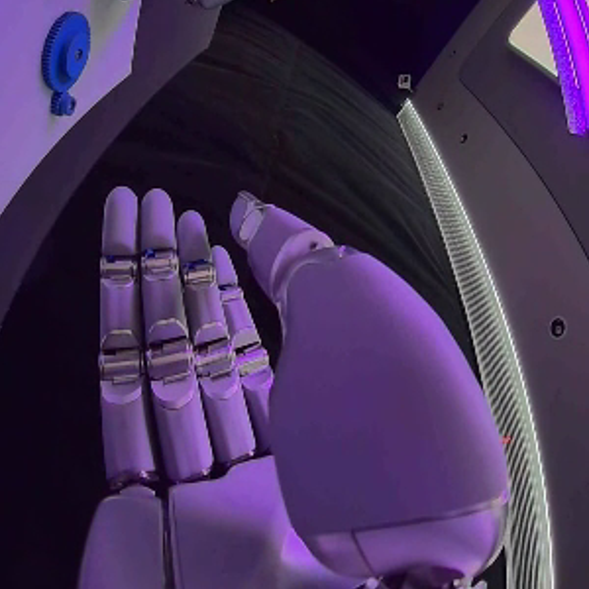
The distance between the lens and the point at x=474, y=32 is 169 cm.
The distance between the lens and the point at x=480, y=324 is 122 cm.
The distance between the lens and the point at x=193, y=81 is 88 cm.
The distance between the lens and the point at x=413, y=140 is 219 cm.
The distance between the lens and the point at x=336, y=220 is 96 cm.
The distance between the lens and the point at x=256, y=118 is 99 cm.
